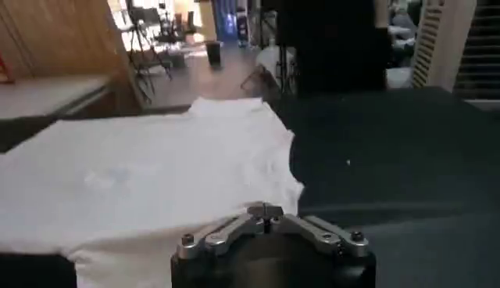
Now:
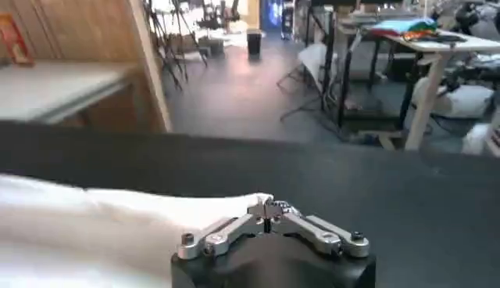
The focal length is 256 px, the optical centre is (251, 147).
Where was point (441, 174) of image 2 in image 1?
[346, 101]
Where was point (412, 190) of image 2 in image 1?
[328, 109]
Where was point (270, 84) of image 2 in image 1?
[234, 87]
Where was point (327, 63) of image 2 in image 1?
[282, 61]
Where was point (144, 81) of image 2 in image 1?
[124, 86]
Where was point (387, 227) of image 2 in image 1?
[312, 125]
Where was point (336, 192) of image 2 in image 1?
[283, 117]
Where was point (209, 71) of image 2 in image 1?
[174, 82]
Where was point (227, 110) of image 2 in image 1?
hidden
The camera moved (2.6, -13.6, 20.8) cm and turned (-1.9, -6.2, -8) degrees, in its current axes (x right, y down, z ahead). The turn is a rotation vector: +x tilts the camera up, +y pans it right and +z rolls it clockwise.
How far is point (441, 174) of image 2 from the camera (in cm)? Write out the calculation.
In image 1: (346, 101)
Lens distortion: small
Corrected for the turn = (346, 101) rotated by (1.9, 6.2, 8) degrees = (386, 106)
Parallax in y = 106 − 174 = -68 px
Pixels from centre = 106 − 147 = -41 px
Depth = (focal length × move down − pixels from centre × move ahead) ÷ parallax = (256 × (-13.6) − (-41) × 20.8) ÷ (-68) = (-3481.6 − (-852.8)) ÷ (-68) = -2628.8 ÷ (-68) = 38.7 cm
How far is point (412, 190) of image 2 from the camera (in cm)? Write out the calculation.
In image 1: (328, 109)
Lens distortion: small
Corrected for the turn = (328, 109) rotated by (1.9, 6.2, 8) degrees = (365, 112)
Parallax in y = 112 − 190 = -78 px
Pixels from centre = 112 − 147 = -35 px
Depth = (focal length × move down − pixels from centre × move ahead) ÷ parallax = (256 × (-13.6) − (-35) × 20.8) ÷ (-78) = (-3481.6 − (-728)) ÷ (-78) = -2753.6 ÷ (-78) = 35.3 cm
